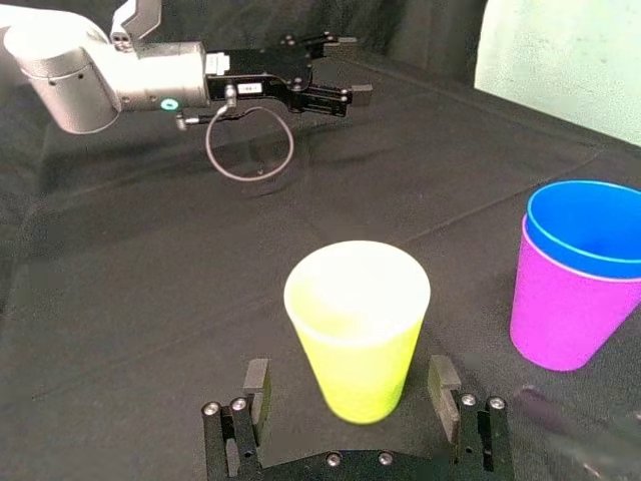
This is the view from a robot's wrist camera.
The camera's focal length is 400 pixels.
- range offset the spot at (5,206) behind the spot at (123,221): 44.0 centimetres.
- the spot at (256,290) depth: 29.6 centimetres.
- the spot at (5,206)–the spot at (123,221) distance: 65.0 centimetres.
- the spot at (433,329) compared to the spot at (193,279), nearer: The spot at (433,329).
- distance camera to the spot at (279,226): 35.5 centimetres.
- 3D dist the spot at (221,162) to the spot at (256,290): 22.3 centimetres.
